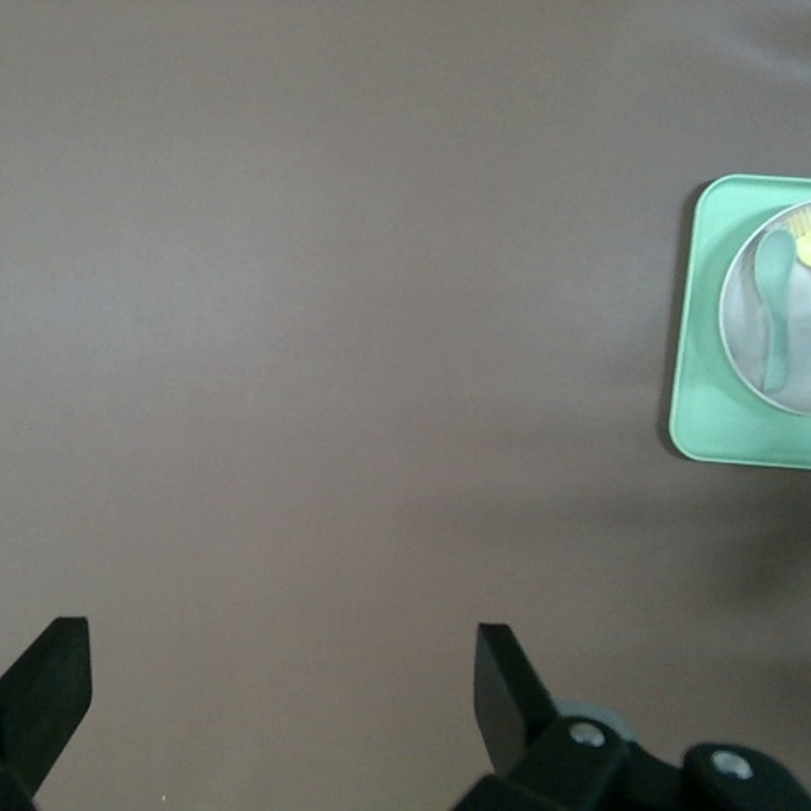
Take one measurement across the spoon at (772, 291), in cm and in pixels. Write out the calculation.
Real span: about 15.1 cm
Edge pixels: (766, 392), (777, 231)
Span in pixels = sqrt((777 - 766)^2 + (392 - 231)^2) = 161 px
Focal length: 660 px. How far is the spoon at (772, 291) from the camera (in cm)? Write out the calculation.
Depth = focal length * real span / span in pixels = 660 * 15.1 / 161 = 61.9 cm
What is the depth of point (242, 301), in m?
0.635
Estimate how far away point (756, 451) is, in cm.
62.5
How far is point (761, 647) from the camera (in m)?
0.640
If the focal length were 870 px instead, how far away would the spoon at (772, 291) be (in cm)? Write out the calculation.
Depth = focal length * real span / span in pixels = 870 * 15.1 / 161 = 81.6 cm
